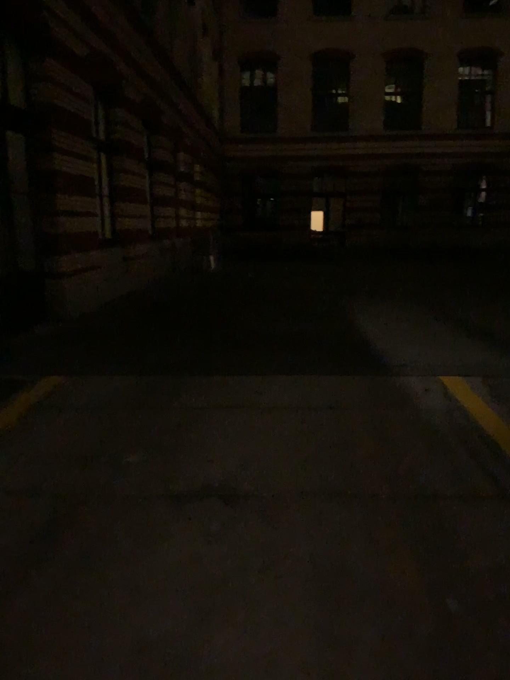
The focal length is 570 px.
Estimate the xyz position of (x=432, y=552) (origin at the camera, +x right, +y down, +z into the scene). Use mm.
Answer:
(754, 927, 2385)

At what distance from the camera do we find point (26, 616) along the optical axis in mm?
2051

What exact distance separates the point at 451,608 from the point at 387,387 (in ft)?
7.76

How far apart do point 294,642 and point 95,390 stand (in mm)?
2827

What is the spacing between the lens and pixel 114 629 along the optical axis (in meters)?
1.98

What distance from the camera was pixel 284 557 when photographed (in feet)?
7.71

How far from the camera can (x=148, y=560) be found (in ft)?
7.69

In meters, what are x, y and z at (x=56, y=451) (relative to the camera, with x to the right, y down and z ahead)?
(-1.17, 0.70, 3.33)

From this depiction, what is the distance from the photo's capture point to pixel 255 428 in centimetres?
364

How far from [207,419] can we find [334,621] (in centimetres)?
191

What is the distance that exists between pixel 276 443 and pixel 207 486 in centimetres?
63

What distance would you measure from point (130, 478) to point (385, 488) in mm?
1335

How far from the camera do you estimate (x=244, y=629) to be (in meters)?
1.98

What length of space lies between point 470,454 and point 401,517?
2.79 feet

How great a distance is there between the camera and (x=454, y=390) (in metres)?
4.20

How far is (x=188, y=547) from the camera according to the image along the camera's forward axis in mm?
2424

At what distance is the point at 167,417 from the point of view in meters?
3.82

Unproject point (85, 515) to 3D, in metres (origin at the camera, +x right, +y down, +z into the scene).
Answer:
(-0.80, 0.86, 2.67)
